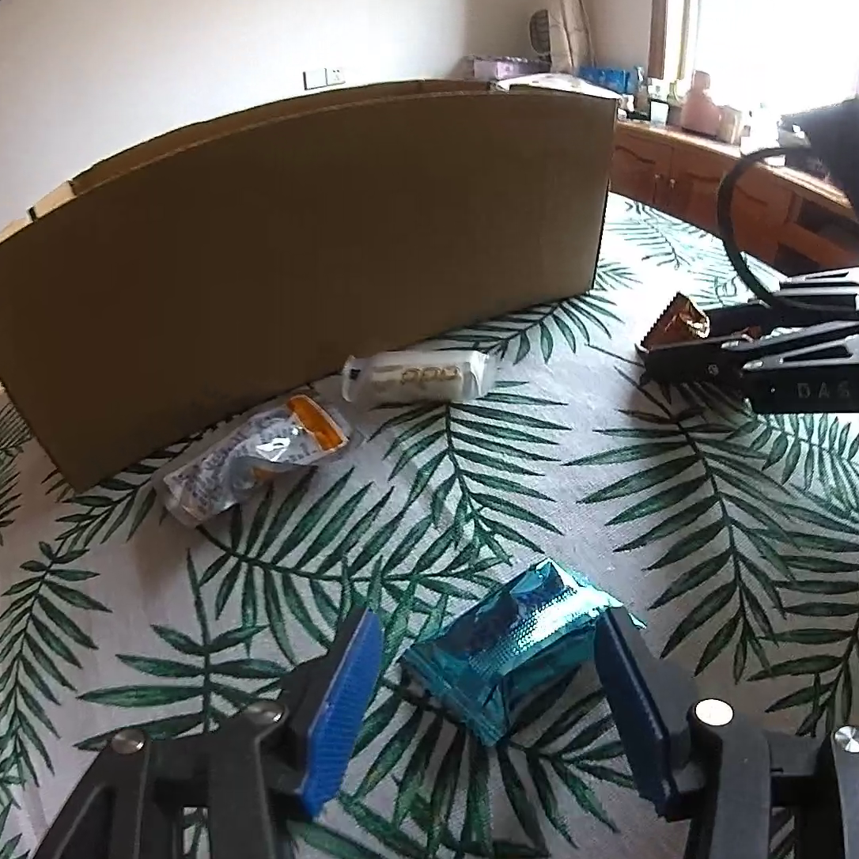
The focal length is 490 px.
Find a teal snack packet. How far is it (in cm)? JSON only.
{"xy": [519, 648], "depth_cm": 12.4}
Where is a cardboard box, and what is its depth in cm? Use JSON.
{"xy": [305, 261], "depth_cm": 16.7}
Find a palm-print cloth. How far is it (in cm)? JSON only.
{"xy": [693, 514], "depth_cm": 17.0}
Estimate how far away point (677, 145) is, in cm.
104.4
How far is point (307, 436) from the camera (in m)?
0.177
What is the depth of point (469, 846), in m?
0.100
